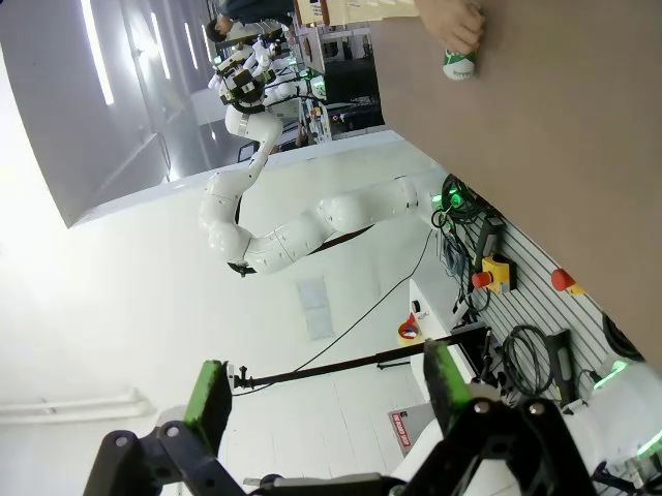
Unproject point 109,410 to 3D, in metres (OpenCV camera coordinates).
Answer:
(-2.130, 1.498, 2.905)

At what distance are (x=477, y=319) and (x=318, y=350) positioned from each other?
1.922 meters

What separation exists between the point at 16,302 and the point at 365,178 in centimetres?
280.4

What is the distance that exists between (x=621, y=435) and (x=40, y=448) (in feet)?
14.956

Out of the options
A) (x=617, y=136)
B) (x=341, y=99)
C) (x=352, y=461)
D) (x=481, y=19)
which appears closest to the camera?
(x=617, y=136)

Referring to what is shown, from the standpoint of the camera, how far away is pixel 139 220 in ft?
6.742

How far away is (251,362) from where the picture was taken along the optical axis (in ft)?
9.261

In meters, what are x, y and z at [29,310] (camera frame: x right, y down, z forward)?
(-2.376, 0.439, 2.217)

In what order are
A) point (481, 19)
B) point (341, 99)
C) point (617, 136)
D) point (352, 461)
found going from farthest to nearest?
point (341, 99) > point (352, 461) > point (481, 19) > point (617, 136)

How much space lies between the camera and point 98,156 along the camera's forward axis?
2.613m

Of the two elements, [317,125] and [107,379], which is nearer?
[107,379]

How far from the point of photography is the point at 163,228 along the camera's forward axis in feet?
6.925

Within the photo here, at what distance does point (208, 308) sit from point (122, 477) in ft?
8.266

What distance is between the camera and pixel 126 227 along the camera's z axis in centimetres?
205.8

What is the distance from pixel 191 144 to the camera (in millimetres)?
5635

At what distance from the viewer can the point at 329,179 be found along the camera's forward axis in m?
2.097

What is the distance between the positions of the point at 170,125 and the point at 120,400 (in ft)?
12.166

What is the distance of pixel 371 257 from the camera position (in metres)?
2.480

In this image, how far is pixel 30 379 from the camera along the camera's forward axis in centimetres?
261.0

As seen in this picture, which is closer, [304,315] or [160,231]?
[160,231]

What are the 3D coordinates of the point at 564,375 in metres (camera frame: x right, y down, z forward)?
(0.494, 0.256, 0.650)

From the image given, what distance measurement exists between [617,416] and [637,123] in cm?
38.9

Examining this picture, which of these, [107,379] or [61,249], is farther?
[107,379]
